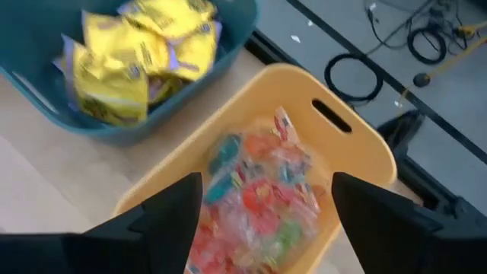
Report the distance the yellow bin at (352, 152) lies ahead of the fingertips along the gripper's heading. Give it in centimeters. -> Around 11.8 cm forward.
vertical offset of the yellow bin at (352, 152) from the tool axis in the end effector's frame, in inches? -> It's 1.5 in down.
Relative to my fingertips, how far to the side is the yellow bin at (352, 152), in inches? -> Close to 3.6 in right.
